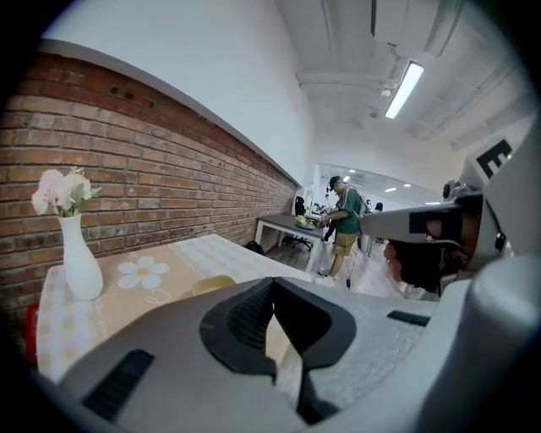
### Please identify which of point 371,264 and the container at 212,285 is nearest the camera. Answer in a sentence.
The container at 212,285 is in front.

### Estimate the camera's range to point 171,145. Tell me briefly.
Looks like 1.7ft.

### Checking: how far is point 317,119 from my camera right now? Tell me briefly.
8.9ft from the camera.

